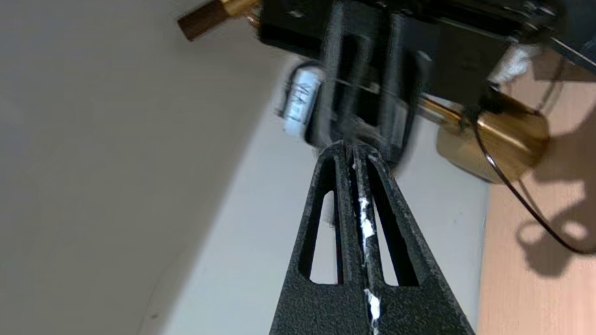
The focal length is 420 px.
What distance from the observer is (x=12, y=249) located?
0.443m

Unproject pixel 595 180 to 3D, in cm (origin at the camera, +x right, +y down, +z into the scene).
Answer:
(34.1, 1.5, 47.7)

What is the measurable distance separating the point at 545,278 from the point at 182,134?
1.557ft

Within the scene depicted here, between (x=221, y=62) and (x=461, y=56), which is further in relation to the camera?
(x=221, y=62)

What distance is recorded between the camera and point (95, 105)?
54.0 cm

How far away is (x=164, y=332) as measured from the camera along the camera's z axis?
43.6cm

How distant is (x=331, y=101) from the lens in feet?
0.469

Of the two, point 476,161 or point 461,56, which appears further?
point 476,161

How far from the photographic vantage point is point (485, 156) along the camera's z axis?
22.85 inches

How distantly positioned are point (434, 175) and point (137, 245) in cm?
39.8

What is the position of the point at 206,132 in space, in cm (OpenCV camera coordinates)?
(-11.9, -4.4, 55.5)

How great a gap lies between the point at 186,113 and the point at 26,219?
0.217 metres

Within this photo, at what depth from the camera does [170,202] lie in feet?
1.650

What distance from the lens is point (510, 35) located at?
17.3 cm

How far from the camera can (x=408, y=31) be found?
0.156m

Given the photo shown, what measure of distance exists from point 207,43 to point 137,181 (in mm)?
232

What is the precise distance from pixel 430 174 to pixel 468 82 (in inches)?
16.69

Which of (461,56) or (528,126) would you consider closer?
(461,56)

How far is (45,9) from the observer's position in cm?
56.6

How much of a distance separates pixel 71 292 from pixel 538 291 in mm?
520

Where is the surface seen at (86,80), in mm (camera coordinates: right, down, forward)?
(-269, -110, 552)
